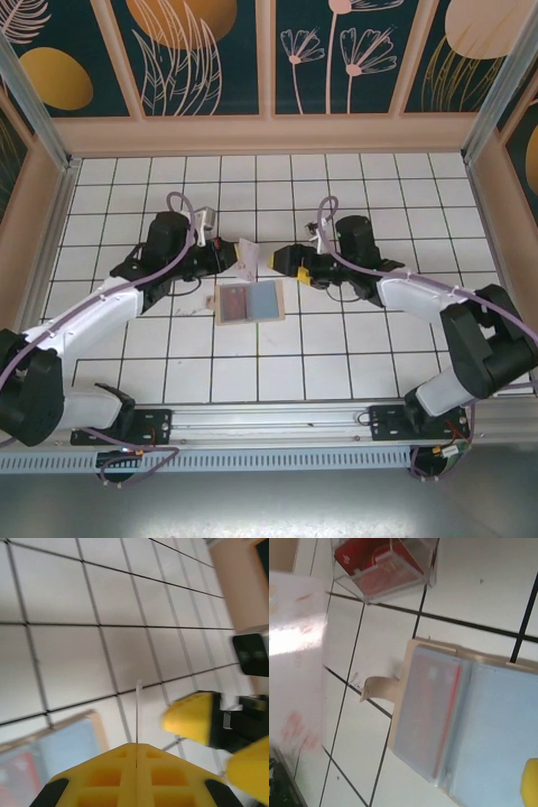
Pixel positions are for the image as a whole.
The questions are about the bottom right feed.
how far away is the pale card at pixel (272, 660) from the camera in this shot 13 cm
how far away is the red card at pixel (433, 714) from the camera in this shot 23 cm
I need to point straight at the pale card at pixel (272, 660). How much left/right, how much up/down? Left by 4 cm and up by 1 cm
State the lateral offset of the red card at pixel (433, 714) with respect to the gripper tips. Right by 5 cm
